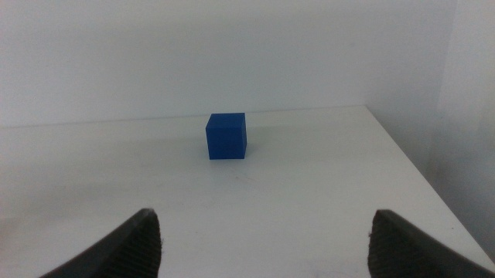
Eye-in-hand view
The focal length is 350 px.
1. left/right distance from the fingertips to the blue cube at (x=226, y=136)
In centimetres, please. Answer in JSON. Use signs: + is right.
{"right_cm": -3.5}
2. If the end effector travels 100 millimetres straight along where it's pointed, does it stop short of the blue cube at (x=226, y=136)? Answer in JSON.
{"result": true}
